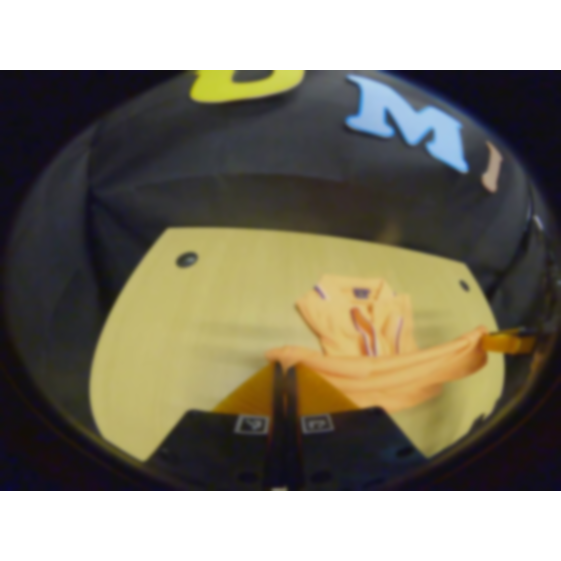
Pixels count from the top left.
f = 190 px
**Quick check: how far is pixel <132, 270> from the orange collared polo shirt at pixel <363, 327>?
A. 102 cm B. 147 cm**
A

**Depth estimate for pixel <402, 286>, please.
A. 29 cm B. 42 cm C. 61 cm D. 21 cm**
B

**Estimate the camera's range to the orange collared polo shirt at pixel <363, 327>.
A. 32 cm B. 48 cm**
A

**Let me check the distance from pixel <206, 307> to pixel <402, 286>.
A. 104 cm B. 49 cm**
B

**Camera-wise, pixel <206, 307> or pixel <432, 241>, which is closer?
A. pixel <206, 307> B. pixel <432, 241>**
A

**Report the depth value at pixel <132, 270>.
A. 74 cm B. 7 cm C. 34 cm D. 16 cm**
A

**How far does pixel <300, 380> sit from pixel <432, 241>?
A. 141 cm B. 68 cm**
B

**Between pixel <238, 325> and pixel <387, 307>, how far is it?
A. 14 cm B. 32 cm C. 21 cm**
B

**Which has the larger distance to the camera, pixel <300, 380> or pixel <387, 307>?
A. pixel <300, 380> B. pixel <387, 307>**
B

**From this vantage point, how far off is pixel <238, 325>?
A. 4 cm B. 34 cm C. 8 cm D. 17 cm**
B

